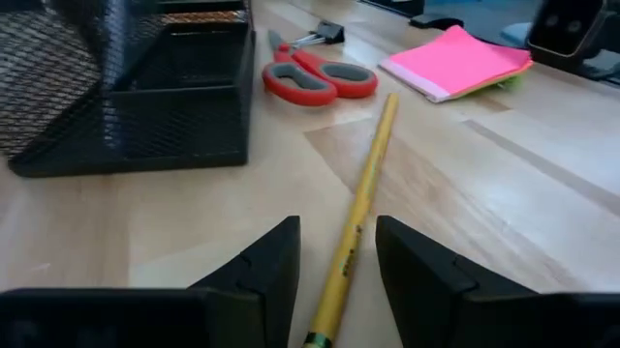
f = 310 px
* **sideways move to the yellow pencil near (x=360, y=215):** right: 0.010 metres
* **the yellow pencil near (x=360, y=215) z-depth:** 0.128 metres
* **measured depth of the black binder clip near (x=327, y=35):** 0.332 metres
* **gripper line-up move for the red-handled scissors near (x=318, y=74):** left: 0.006 metres, up: 0.047 metres
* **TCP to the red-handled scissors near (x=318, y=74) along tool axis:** 0.147 metres
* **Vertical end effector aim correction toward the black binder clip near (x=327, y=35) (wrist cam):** up
